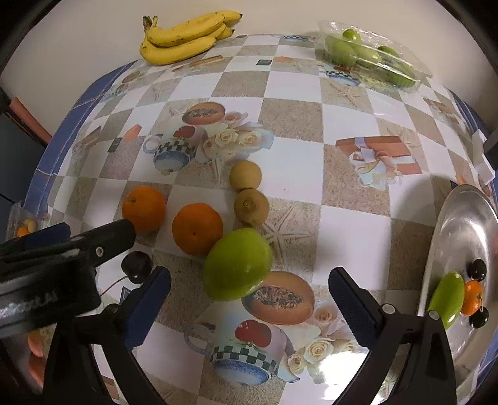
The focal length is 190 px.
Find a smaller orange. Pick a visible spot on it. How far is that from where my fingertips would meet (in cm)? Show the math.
Where the fingertips would meet: at (249, 267), depth ~ 12.9 cm
Smaller orange: at (196, 229), depth ~ 12.2 cm
Ahead = object depth - fingertip depth = 12.2 - 12.9 = -0.7 cm
Right of the fingertips ~ -3.5 cm
Down from the fingertips ~ -2.7 cm
Straight-line distance = sqrt(ahead**2 + right**2 + down**2) = sqrt((-0.7)**2 + (-3.5)**2 + (-2.7)**2) = 4.5 cm
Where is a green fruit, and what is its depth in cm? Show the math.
Position in the image: (237, 264)
Edges: (212, 247), (258, 285)
Span in pixels = sqrt((258 - 212)**2 + (285 - 247)**2) = 60 px
True span ~ 3.6 cm
Depth = focal length * true span / span in pixels = 190 * 3.6 / 60 = 11.4 cm
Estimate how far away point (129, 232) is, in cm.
10.3
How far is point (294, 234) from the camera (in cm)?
14.1
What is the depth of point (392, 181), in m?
0.141
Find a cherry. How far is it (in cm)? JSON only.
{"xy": [136, 266], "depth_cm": 13.0}
